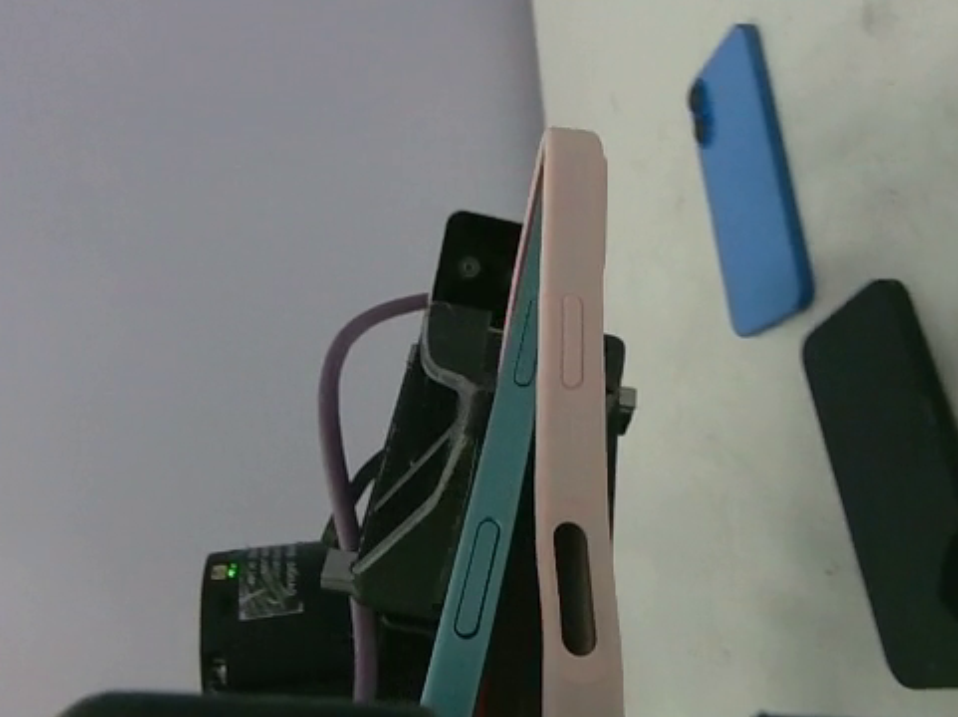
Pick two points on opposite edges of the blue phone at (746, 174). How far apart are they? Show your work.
Actual size ~ 13.8 cm
Opposite edges: (721, 44), (776, 322)
Size in the image = sqrt((776 - 721)**2 + (322 - 44)**2) = 283 px
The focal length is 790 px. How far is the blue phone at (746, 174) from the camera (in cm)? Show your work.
Depth = focal length * actual size / size in the image = 790 * 13.8 / 283 = 38.5 cm
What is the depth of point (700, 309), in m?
0.48
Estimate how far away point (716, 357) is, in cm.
46.8
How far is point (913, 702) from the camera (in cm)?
33.0
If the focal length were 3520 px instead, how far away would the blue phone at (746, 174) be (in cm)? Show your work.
Depth = focal length * actual size / size in the image = 3520 * 13.8 / 283 = 171.6 cm
